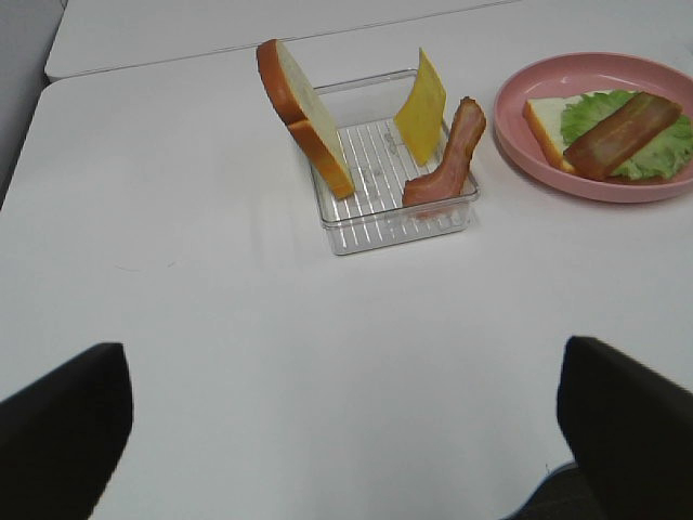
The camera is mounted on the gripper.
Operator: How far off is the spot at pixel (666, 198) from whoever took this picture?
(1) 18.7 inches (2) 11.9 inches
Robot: (1) 18.7 inches
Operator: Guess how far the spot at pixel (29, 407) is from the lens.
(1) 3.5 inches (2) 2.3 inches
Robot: (1) 3.5 inches
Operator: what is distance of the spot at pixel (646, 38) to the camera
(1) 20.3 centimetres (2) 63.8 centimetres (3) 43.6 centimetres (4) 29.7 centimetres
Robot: (2) 63.8 centimetres
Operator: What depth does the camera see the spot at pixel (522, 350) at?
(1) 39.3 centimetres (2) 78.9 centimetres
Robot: (1) 39.3 centimetres
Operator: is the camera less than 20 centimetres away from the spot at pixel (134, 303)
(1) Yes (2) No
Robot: (2) No
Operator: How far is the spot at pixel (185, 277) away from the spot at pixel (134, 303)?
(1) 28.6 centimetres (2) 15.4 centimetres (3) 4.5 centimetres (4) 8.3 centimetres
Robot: (3) 4.5 centimetres
